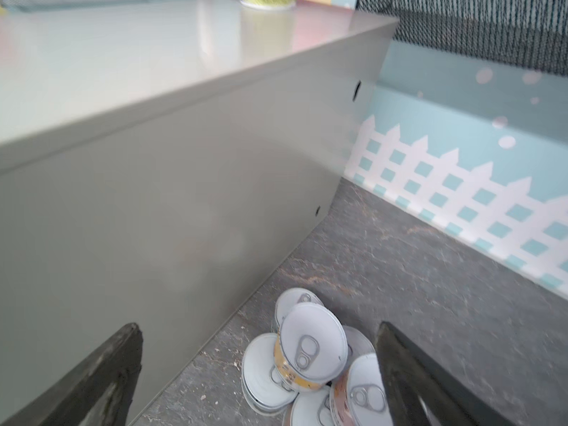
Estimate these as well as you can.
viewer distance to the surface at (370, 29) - 26.0 centimetres
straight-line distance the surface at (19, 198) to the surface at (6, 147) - 2.0 centimetres
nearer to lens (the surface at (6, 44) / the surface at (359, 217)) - The surface at (6, 44)
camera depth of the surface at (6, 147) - 7.4 centimetres
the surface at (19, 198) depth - 8.4 centimetres
